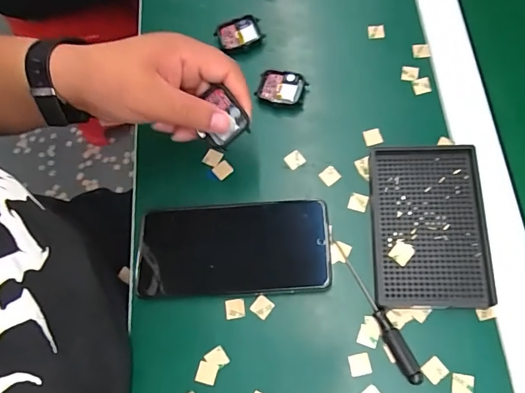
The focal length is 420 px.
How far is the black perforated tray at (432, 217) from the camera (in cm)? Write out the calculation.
Edges: (432, 146), (432, 309)
True size across the view ≈ 13.7 cm
Apparent size = 309 - 146 = 163 px
Depth = focal length * true size / apparent size = 420 * 13.7 / 163 = 35.3 cm
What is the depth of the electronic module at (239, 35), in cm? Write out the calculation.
Edges: (218, 44), (260, 28)
True size across the view ≈ 4.7 cm
Apparent size = sqrt((260 - 218)^2 + (44 - 28)^2) = 45 px
Depth = focal length * true size / apparent size = 420 * 4.7 / 45 = 43.9 cm
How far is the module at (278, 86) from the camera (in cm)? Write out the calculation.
Edges: (257, 89), (306, 88)
True size across the view ≈ 4.8 cm
Apparent size = sqrt((306 - 257)^2 + (89 - 88)^2) = 49 px
Depth = focal length * true size / apparent size = 420 * 4.8 / 49 = 41.1 cm
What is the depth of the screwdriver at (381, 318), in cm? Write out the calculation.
Edges: (336, 240), (418, 385)
True size across the view ≈ 13.3 cm
Apparent size = sqrt((418 - 336)^2 + (385 - 240)^2) = 167 px
Depth = focal length * true size / apparent size = 420 * 13.3 / 167 = 33.4 cm
